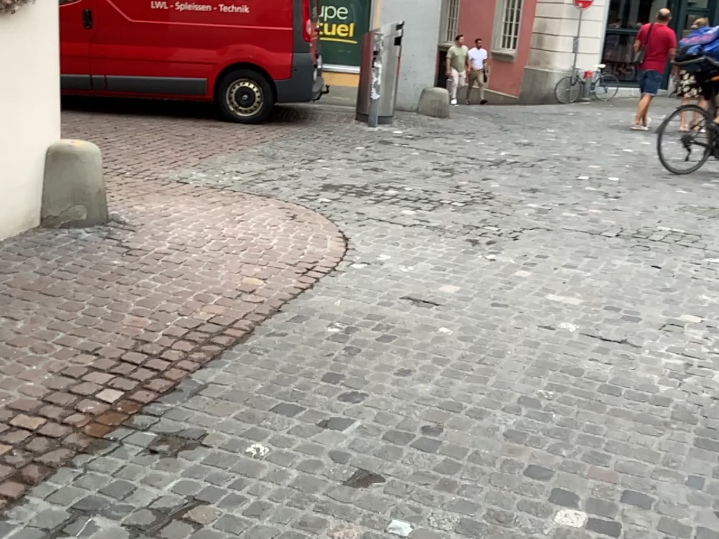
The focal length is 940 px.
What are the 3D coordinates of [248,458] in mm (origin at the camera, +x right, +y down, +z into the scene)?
(-360, 611, 3071)

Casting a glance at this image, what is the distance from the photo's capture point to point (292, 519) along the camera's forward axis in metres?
2.72

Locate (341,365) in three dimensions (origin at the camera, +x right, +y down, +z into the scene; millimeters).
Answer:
(-76, 393, 3859)

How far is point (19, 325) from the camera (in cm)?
403

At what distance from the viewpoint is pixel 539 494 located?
291 centimetres

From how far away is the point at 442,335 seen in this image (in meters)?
4.24

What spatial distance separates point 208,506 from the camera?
2.77m

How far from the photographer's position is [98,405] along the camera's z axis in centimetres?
337

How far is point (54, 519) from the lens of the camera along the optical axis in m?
2.67

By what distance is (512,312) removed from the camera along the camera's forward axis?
458 cm

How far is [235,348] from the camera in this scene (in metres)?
4.01

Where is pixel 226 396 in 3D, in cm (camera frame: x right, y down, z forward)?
(-50, 48, 354)

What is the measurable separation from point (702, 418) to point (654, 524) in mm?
855
